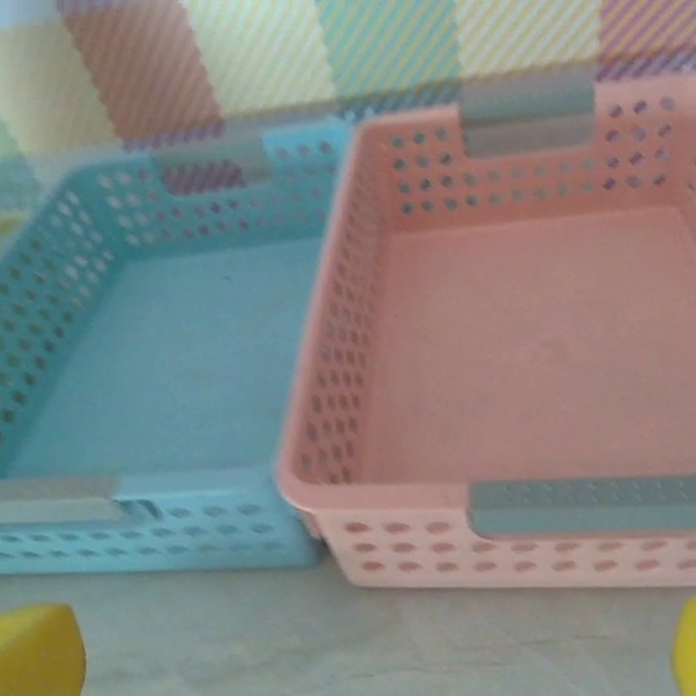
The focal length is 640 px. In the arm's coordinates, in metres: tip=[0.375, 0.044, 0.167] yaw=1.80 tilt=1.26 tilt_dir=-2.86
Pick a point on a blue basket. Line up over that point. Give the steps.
Blue basket: at (113, 506)
Spot straight below the gripper: below the picture
Offset right in the picture ≈ -0.110 m
Offset up in the picture ≈ 0.097 m
Picture right, in the arm's axes = (cos(yaw), sin(yaw)) = (cos(1.80), sin(1.80)) = (-0.227, 0.974)
Picture up, in the arm's axes = (-sin(yaw), cos(yaw)) = (-0.974, -0.227)
Move = offset right * picture right + offset up * picture up = -0.110 * (-0.227, 0.974) + 0.097 * (-0.974, -0.227) = (-0.070, -0.129) m
New position = tip + move = (0.375, 0.044) + (-0.070, -0.129) = (0.305, -0.085) m
Distance to move = sqrt((-0.070)^2 + (-0.129)^2) = 0.147 m
Lined up already (within 0.02 m)? 0.147 >= 0.02, so no
